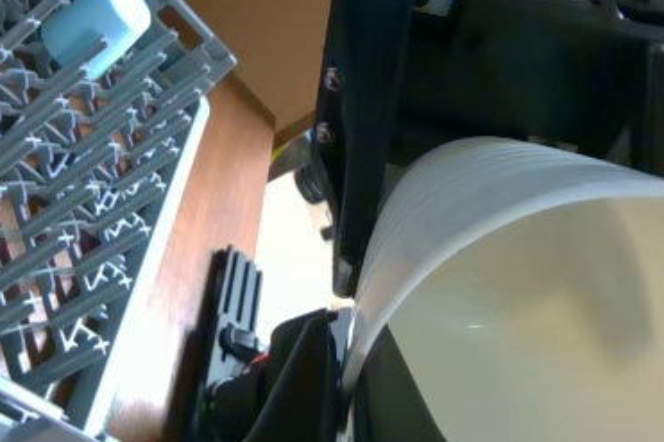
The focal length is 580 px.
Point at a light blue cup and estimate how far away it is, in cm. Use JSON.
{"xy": [108, 13], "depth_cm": 55.0}
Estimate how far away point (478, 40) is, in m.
0.17
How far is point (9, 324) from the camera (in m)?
0.40
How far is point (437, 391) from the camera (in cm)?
13.4
